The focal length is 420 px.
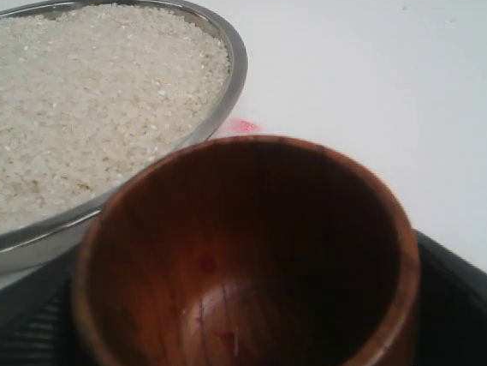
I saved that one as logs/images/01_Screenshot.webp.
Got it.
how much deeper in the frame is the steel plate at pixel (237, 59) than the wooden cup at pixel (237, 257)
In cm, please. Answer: I'd say 10.2 centimetres.
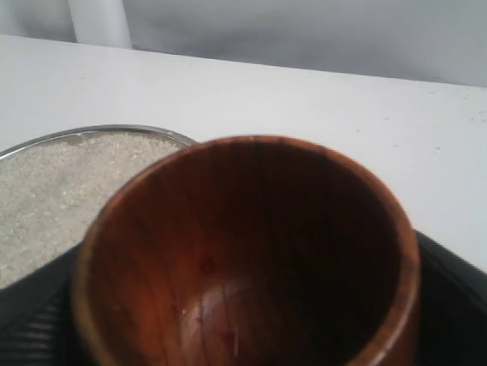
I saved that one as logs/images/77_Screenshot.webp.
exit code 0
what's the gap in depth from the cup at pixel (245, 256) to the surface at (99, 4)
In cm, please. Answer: Close to 45.1 centimetres.
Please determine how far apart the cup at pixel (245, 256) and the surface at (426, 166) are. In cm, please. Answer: Straight line: 29.1 centimetres.
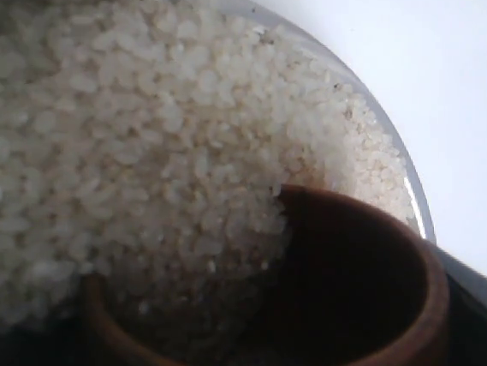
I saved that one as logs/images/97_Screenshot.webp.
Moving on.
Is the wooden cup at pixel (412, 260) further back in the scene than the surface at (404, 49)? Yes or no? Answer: no
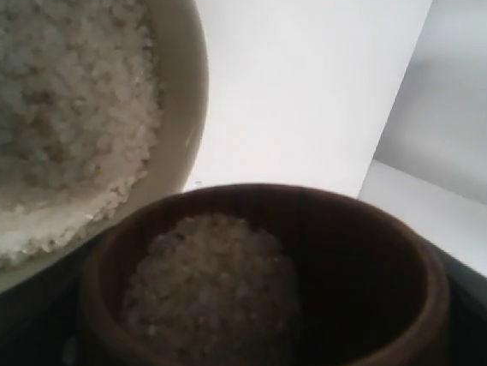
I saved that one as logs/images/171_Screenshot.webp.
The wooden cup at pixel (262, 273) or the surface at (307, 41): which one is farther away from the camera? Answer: The surface at (307, 41) is more distant.
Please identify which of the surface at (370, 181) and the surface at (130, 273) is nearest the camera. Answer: Closer: the surface at (130, 273)
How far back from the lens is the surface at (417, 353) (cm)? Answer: Estimated at 6.8 centimetres.
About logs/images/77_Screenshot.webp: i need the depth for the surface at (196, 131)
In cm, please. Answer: 43.4 centimetres from the camera.
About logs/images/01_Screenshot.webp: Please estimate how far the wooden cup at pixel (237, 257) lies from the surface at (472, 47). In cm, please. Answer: About 24.3 centimetres.
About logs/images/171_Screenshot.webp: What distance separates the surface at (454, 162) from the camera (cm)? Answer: 42.6 centimetres from the camera.
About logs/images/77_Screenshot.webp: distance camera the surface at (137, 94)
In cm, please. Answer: The camera is 50.0 centimetres from the surface at (137, 94).
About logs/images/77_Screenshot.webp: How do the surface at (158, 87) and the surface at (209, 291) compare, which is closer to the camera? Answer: The surface at (209, 291), by the look of it.
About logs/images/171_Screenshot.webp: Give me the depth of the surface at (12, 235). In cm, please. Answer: 12.7 centimetres or so.
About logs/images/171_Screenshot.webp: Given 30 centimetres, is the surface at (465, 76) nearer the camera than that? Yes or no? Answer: no
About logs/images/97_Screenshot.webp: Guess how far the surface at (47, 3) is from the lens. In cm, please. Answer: Somewhere near 8.0 centimetres.
